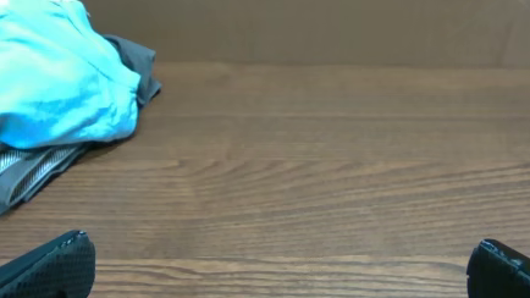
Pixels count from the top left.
Query: Would the centre of the photo get closer to the light blue T-shirt @ (12, 77) if the light blue T-shirt @ (12, 77) were nudged slightly rightward?
Result: yes
Query: A person stands in front of the camera, facing it. Which of their hands, left or right, is nearer to the light blue T-shirt @ (12, 77)?
Result: right
